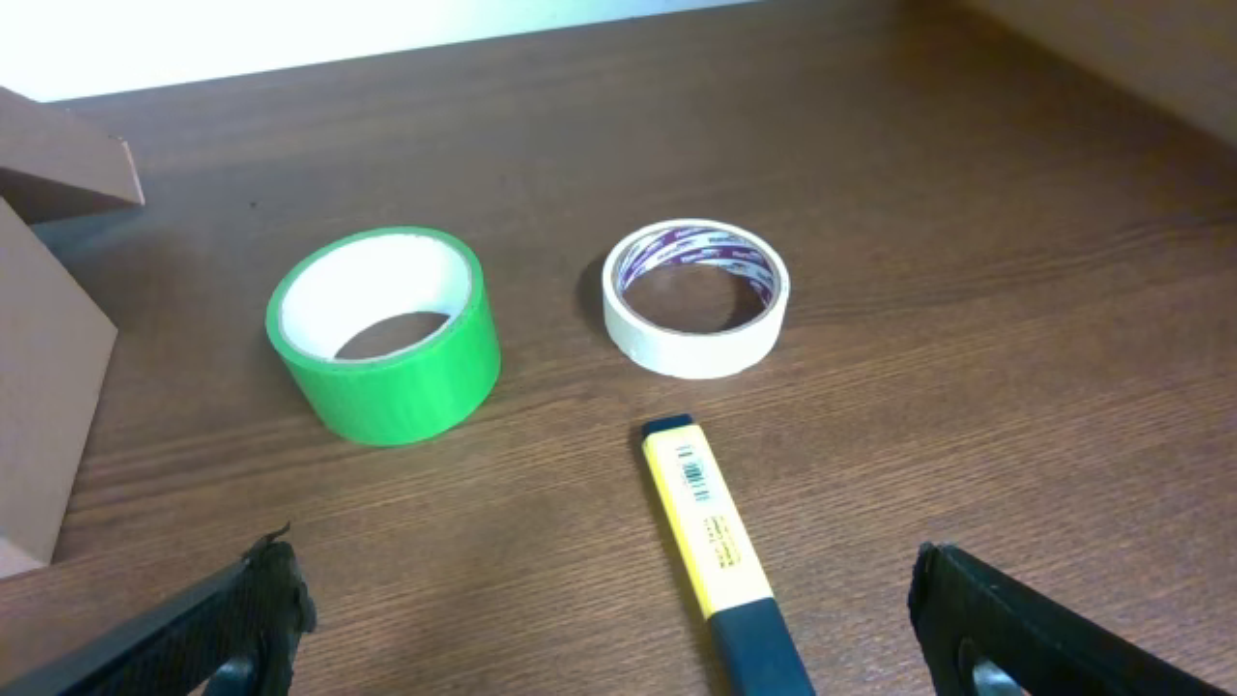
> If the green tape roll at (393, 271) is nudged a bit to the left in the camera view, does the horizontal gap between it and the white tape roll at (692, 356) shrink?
No
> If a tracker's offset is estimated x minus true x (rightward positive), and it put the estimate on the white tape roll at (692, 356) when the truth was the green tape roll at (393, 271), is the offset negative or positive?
Positive
